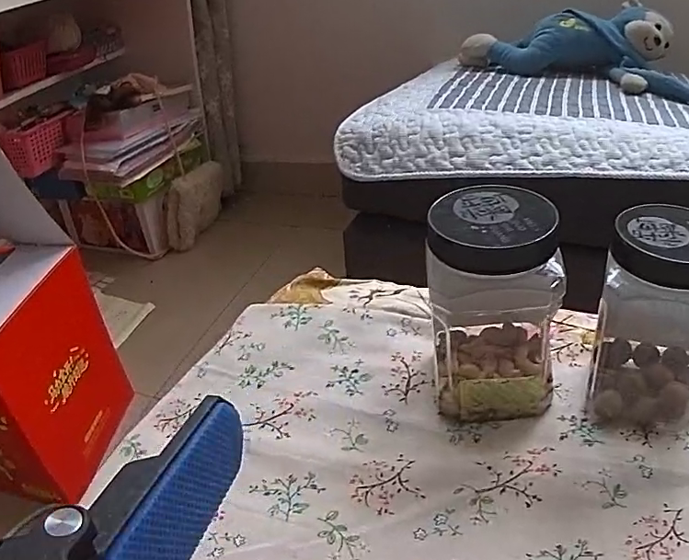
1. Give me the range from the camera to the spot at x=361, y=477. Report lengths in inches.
15.8 inches.
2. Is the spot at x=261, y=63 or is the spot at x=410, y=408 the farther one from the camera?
The spot at x=261, y=63.
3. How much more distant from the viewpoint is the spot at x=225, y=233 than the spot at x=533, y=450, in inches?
37.7 inches.
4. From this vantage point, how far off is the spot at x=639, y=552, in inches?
12.1 inches.
